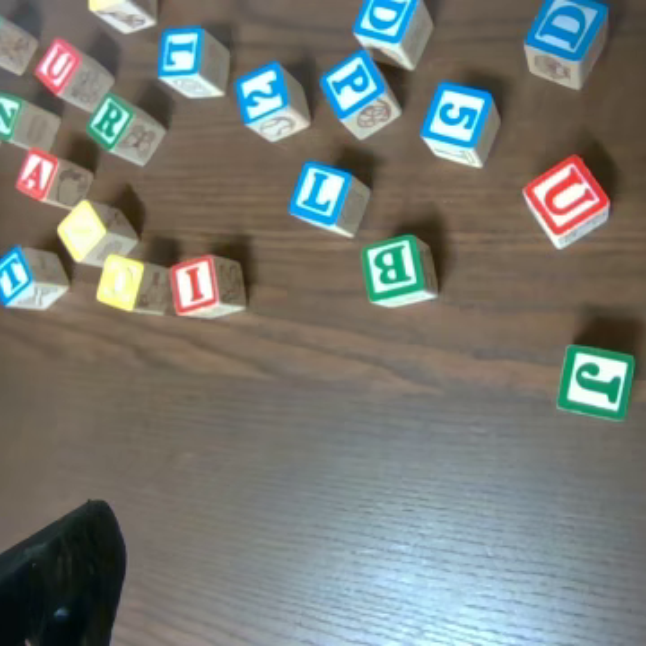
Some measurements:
1. With the camera turned upside down around its lens axis, which side of the blue-lettered cube at pixel (332, 196) would the white blue-L cube at pixel (463, 122) be on, left or right?
left
2. If the white blue-L cube at pixel (463, 122) gets towed away from the middle of the image, which side goes first, left or right?
right
